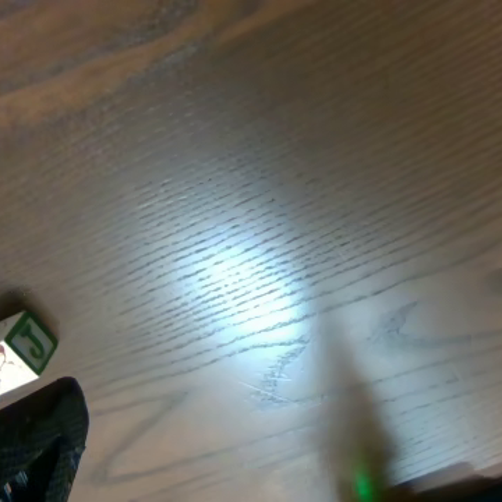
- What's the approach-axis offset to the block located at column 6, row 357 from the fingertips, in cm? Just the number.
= 12.1
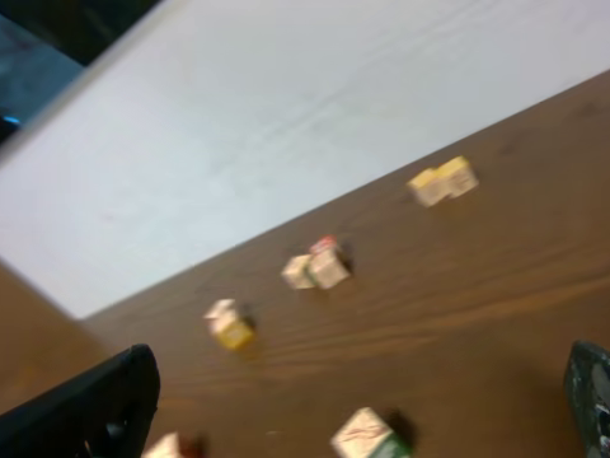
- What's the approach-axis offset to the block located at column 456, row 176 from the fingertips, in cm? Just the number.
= 36.8
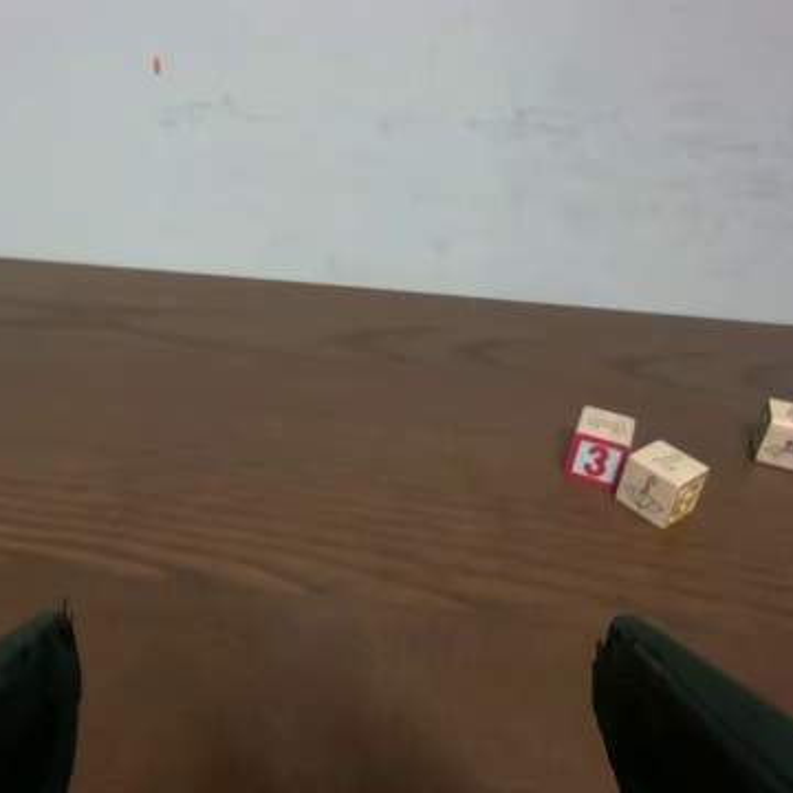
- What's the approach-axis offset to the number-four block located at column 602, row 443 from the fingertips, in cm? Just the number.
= 26.5
